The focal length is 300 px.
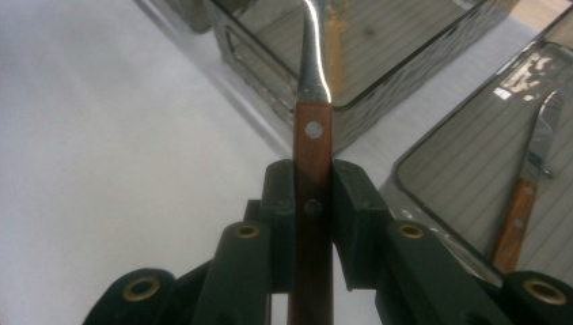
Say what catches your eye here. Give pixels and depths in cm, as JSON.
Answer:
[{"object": "handle", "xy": [311, 163], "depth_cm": 8.8}, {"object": "knife", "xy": [523, 197], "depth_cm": 21.4}]

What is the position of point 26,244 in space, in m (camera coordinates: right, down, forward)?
(-0.194, 0.061, 0.219)

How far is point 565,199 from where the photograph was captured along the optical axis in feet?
0.728

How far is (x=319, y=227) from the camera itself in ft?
0.286

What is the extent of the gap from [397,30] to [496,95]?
109 millimetres

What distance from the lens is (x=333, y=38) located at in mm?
276

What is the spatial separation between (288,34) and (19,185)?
0.268m

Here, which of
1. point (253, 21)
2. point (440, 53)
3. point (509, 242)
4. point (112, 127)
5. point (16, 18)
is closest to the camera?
point (509, 242)

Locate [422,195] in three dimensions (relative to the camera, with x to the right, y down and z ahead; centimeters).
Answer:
(10.4, 2.5, 22.6)

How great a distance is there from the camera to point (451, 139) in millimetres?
243

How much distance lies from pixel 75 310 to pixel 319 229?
208 mm

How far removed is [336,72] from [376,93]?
0.092 m

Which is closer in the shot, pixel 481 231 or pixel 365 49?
pixel 481 231

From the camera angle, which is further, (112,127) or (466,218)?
(112,127)

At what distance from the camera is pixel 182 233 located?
0.219 m

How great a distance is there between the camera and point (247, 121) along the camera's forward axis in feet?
0.840

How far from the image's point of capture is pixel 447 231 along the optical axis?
0.139m

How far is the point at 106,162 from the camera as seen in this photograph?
244mm
